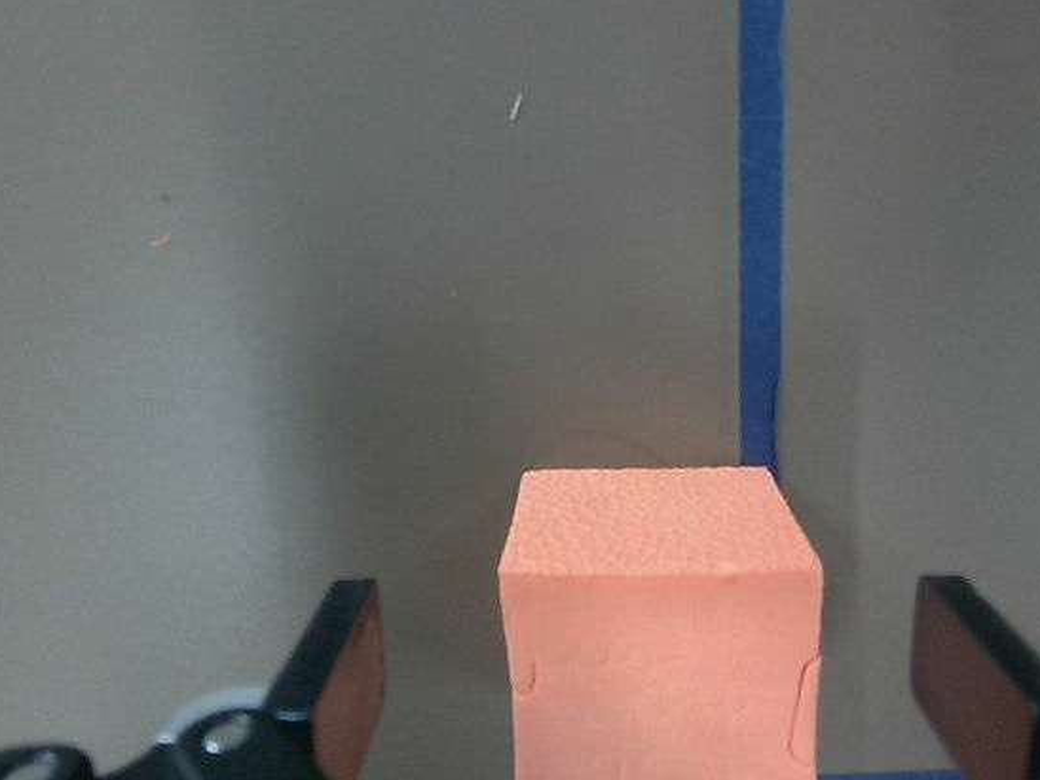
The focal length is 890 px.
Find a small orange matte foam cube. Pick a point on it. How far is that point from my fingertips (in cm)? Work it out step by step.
Where the fingertips would meet: at (644, 599), depth ≈ 15.9 cm
Small orange matte foam cube: at (661, 587), depth ≈ 16.1 cm
Ahead = object depth − fingertip depth = 16.1 − 15.9 = 0.2 cm
Right of the fingertips ≈ 0.3 cm
Down from the fingertips ≈ -0.2 cm
Distance = √(ahead² + right² + down²) = √(0.2² + 0.3² + (-0.2)²) = 0.4 cm
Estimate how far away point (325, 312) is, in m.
0.21
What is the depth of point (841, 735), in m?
0.23
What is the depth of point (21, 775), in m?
0.09
